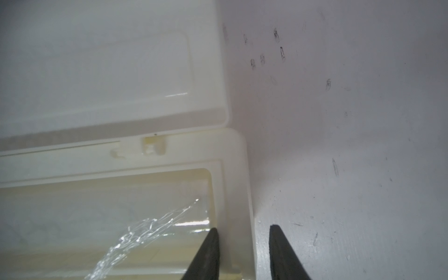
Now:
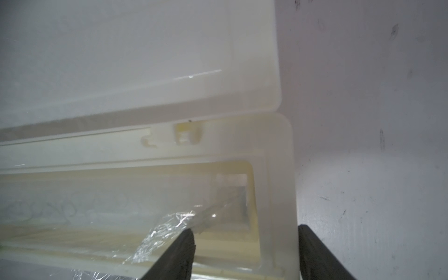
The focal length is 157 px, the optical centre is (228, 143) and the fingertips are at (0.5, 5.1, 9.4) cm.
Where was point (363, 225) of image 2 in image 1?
[334, 245]
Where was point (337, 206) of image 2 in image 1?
[310, 230]
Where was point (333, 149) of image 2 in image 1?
[295, 179]
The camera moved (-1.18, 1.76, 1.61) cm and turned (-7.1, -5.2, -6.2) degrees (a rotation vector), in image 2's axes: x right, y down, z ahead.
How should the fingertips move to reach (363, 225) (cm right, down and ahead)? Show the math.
Same point in image 1: (334, 245)
Lens distortion: small
With the camera's turn undone = (334, 245) rotated by (7.1, 5.2, 6.2) degrees = (336, 236)
Parallax in x = 336 - 363 = -27 px
Pixels from centre = 336 - 228 = 108 px
Depth = (focal length * move right - pixels from centre * move ahead) / parallax = (157 * (-1.18) - 108 * 1.61) / (-27) = (-185.26 - 173.88) / (-27) = -359.14 / (-27) = 13.3 cm
Right of the camera ~ 11.5 cm
Down from the camera ~ 6.5 cm
Offset = (right, down, depth) - fingertips = (11.5, 6.5, 13.3) - (0.5, 5.1, 9.4) = (11.0, 1.4, 3.9) cm
Is that point where the fingertips would close? no
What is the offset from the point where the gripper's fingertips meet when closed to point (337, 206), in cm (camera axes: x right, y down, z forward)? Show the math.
Same point in image 1: (310, 230)
Lens distortion: small
With the camera's turn undone = (310, 230) rotated by (7.1, 5.2, 6.2) degrees = (314, 218)
Parallax in x = 314 - 337 = -23 px
Pixels from centre = 314 - 228 = 86 px
Depth = (focal length * move right - pixels from centre * move ahead) / parallax = (157 * (-1.18) - 86 * 1.61) / (-23) = (-185.26 - 138.46) / (-23) = -323.72 / (-23) = 14.1 cm
Right of the camera ~ 9.9 cm
Down from the camera ~ 5.3 cm
Offset = (right, down, depth) - fingertips = (9.9, 5.3, 14.1) - (0.5, 5.1, 9.4) = (9.4, 0.2, 4.7) cm
Is that point where the fingertips would close? no
